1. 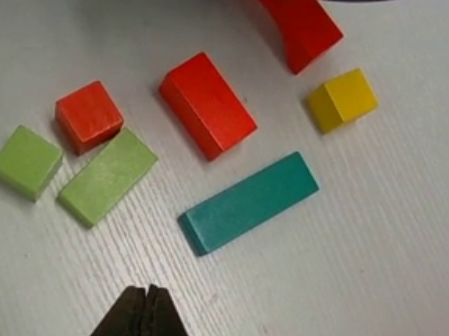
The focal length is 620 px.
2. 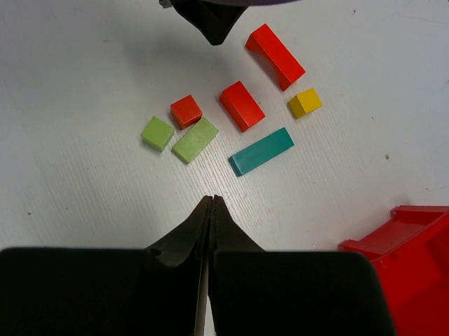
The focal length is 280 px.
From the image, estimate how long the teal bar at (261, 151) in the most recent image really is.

0.078 meters

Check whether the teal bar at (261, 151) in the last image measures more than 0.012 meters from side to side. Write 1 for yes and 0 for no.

1

